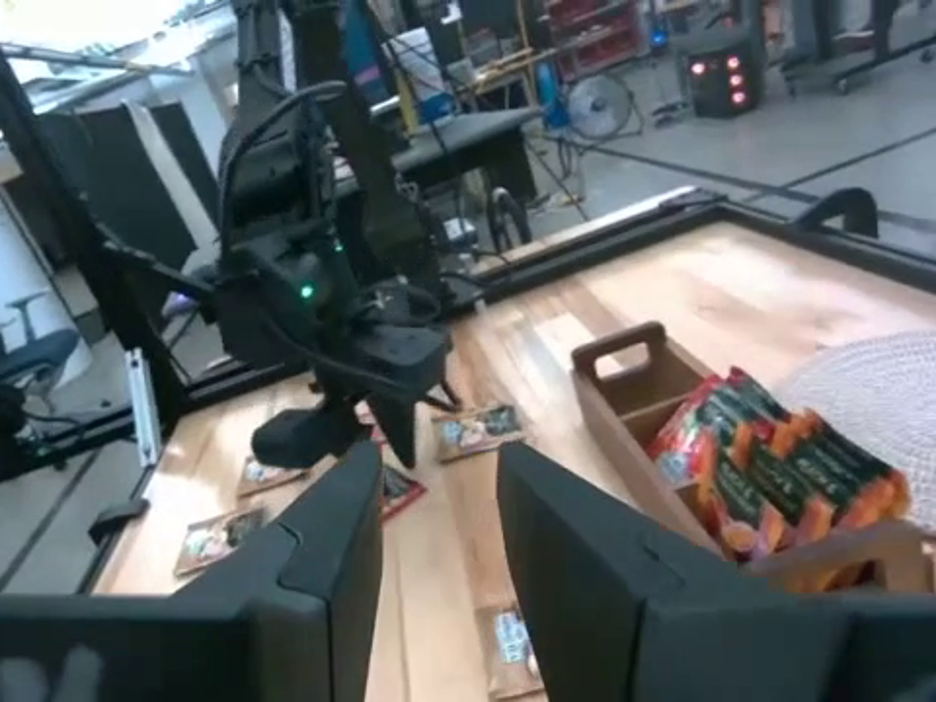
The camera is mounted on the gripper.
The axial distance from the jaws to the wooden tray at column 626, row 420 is 27.0 cm.
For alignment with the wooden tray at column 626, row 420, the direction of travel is right.
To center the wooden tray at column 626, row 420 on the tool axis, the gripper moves 14.7 cm right and 12.5 cm down.
